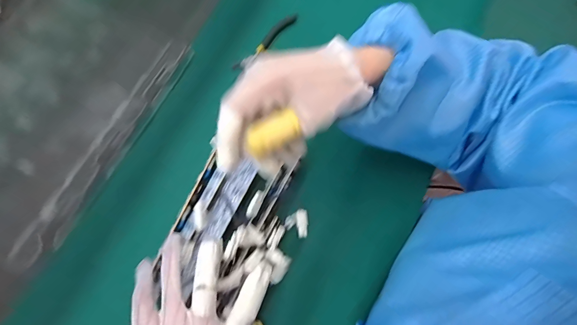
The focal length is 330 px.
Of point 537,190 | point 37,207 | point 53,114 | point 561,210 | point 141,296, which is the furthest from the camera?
point 53,114

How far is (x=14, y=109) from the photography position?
0.403 meters

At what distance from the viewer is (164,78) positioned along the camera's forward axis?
418 mm

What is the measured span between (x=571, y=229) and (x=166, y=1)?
553 millimetres

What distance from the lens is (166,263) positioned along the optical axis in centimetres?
29.4

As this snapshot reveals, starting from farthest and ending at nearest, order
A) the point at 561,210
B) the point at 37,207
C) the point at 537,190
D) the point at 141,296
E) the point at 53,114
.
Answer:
the point at 53,114 > the point at 37,207 > the point at 141,296 > the point at 537,190 > the point at 561,210

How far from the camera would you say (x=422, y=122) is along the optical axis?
290mm

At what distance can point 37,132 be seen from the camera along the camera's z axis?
39.4 cm

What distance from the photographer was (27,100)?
1.335 feet

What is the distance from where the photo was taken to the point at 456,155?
38.7cm

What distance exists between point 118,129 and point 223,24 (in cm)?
23.8

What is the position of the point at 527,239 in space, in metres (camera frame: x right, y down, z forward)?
(0.173, 0.056, 0.236)

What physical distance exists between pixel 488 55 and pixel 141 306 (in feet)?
1.293

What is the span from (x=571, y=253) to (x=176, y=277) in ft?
0.973

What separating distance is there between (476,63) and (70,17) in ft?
1.633

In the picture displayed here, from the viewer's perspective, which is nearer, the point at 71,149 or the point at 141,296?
the point at 141,296

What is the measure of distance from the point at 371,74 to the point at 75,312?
0.744 metres

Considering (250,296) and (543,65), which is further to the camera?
(543,65)

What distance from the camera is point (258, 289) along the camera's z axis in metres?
0.279

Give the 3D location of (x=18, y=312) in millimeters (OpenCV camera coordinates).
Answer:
(-493, 275, 595)

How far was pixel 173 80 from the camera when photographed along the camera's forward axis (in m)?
0.423

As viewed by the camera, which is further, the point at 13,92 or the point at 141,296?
the point at 13,92

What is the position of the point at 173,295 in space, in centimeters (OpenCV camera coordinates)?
(-10.0, 11.5, 28.2)
